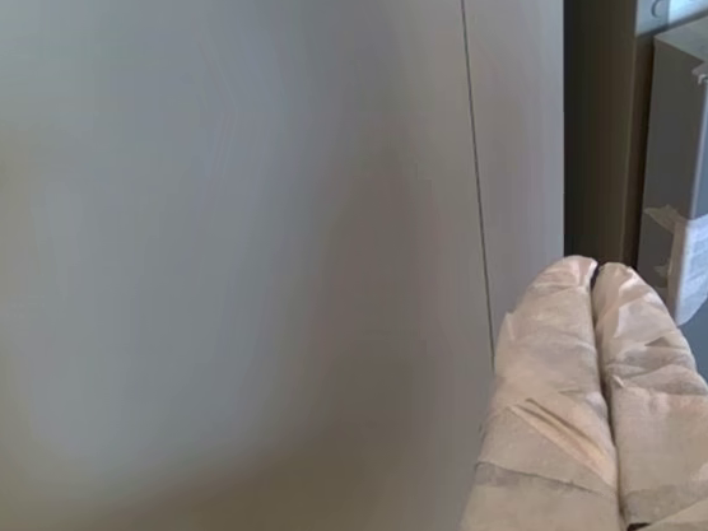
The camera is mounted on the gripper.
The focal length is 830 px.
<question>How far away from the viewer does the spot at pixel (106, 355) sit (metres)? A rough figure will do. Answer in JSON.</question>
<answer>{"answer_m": 0.43}</answer>
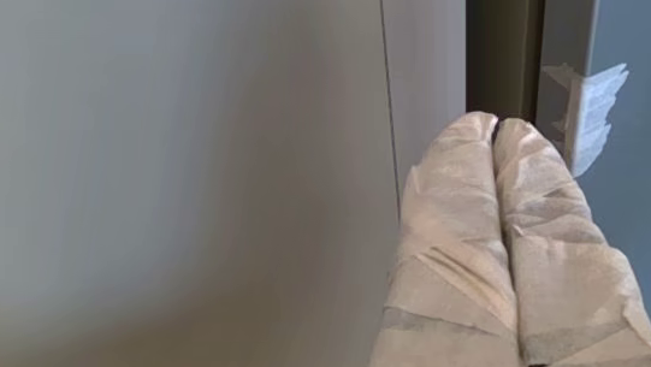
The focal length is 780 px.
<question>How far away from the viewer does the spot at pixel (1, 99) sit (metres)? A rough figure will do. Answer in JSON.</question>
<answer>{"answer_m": 0.38}</answer>
